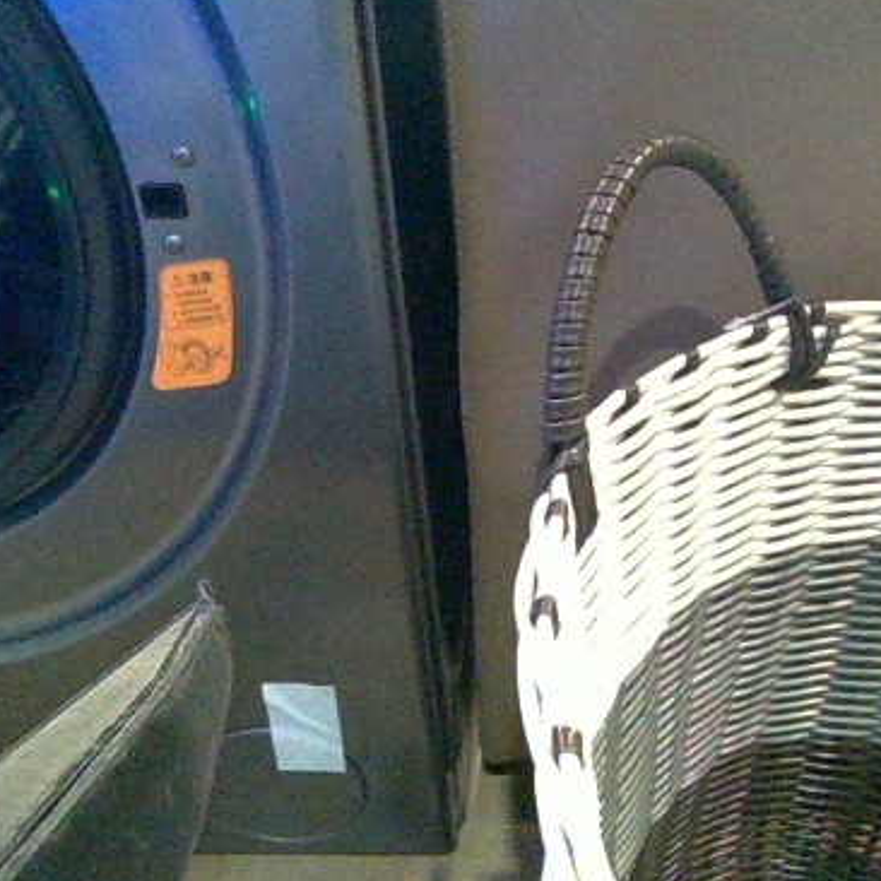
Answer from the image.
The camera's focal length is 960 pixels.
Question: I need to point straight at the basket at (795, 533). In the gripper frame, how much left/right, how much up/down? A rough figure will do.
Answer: 111 millimetres to the right / 189 millimetres down

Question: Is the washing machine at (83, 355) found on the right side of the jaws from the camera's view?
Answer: no

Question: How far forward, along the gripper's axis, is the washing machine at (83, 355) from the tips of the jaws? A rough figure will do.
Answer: around 321 millimetres

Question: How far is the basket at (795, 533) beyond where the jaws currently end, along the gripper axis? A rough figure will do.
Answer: around 258 millimetres

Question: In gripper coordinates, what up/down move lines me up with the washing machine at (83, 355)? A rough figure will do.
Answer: 135 millimetres down

